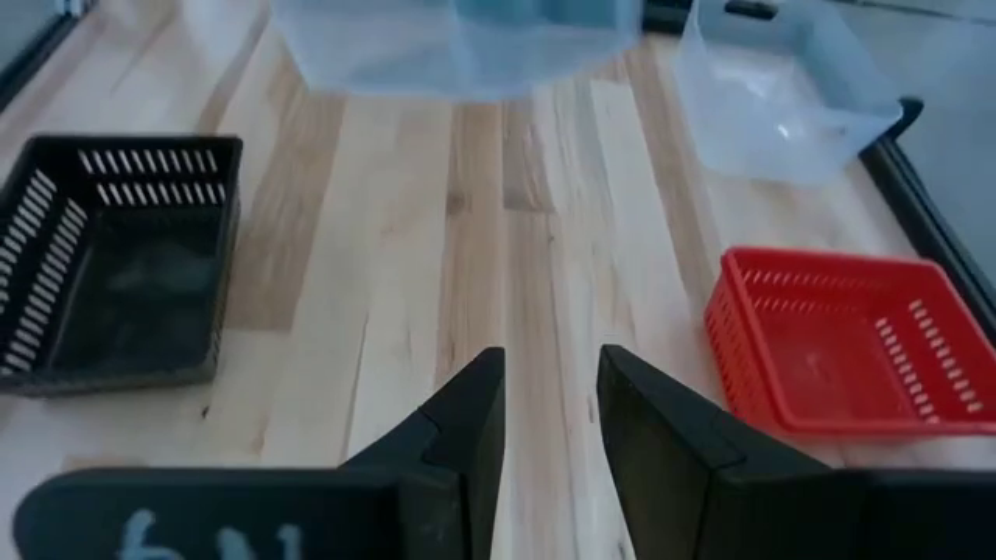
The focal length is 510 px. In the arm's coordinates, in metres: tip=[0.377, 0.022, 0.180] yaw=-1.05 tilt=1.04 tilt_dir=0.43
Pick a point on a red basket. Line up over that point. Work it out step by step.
Red basket: pixel (856, 357)
Spot straight below the gripper: (473, 553)
Error right in the picture ≈ 0.262 m
Error up in the picture ≈ 0.129 m
Picture right, in the arm's axes = (cos(yaw), sin(yaw)) = (cos(-1.05), sin(-1.05)) = (0.498, -0.867)
Picture up, in the arm's axes = (-sin(yaw), cos(yaw)) = (0.867, 0.498)
Move = error right × picture right + error up × picture up = 0.262 × (0.498, -0.867) + 0.129 × (0.867, 0.498) = (0.242, -0.163) m
New position = tip + move = (0.377, 0.022) + (0.242, -0.163) = (0.619, -0.141) m
Length of the move = √(0.242² + (-0.163)²) = 0.292 m
Already lined up (within 0.02 m)? 0.292 ≥ 0.02, so no
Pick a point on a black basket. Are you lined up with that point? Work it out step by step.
Black basket: pixel (119, 204)
Spot straight below the gripper: (473, 553)
Error right in the picture ≈ -0.242 m
Error up in the picture ≈ 0.192 m
Picture right, in the arm's axes = (cos(yaw), sin(yaw)) = (cos(-1.05), sin(-1.05)) = (0.498, -0.867)
Picture up, in the arm's axes = (-sin(yaw), cos(yaw)) = (0.867, 0.498)
Move = error right × picture right + error up × picture up = -0.242 × (0.498, -0.867) + 0.192 × (0.867, 0.498) = (0.046, 0.305) m
New position = tip + move = (0.377, 0.022) + (0.046, 0.305) = (0.423, 0.327) m
Length of the move = √(0.046² + 0.305²) = 0.308 m
Lined up (within 0.02 m)? 0.308 ≥ 0.02, so no
